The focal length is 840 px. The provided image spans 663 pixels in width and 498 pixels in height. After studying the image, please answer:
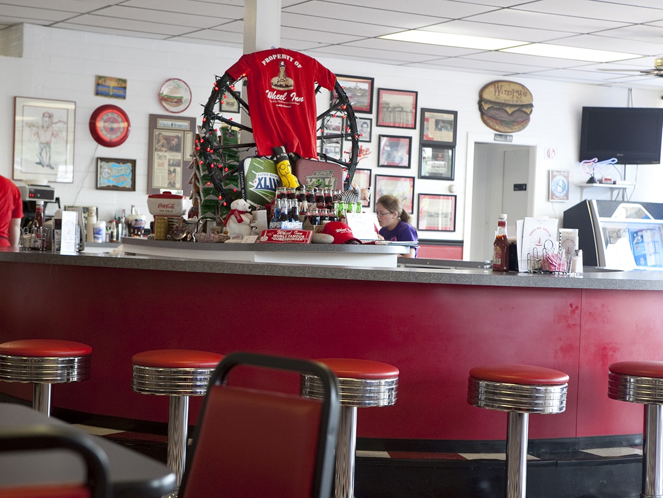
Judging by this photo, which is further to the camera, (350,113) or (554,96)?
(554,96)

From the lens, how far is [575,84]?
9.83 m

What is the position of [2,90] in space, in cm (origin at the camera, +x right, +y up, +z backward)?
(-294, 141, -745)

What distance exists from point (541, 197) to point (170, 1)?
16.6 ft

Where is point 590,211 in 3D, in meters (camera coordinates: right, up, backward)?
(2.79, 0.40, -9.02)

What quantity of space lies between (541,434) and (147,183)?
524cm

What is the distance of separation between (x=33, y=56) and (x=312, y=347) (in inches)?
201

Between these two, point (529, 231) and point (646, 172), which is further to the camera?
point (646, 172)

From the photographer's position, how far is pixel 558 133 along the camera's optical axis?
32.0ft

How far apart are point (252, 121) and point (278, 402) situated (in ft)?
10.8

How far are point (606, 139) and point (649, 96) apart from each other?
966 mm

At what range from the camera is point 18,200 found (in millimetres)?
5982

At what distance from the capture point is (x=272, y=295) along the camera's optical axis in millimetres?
3725

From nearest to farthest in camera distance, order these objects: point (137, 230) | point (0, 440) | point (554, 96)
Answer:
point (0, 440) → point (137, 230) → point (554, 96)

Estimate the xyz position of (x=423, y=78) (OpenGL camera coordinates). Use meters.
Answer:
(1.01, 1.87, -9.17)

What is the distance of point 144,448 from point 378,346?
114cm

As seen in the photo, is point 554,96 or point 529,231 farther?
point 554,96

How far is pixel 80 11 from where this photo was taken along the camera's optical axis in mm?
6952

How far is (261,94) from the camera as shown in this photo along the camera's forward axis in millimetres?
4798

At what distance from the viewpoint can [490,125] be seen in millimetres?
9426

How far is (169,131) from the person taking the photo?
811 cm

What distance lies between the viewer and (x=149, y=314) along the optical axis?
3915 millimetres

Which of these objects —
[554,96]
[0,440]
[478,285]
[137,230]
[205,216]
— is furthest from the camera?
[554,96]
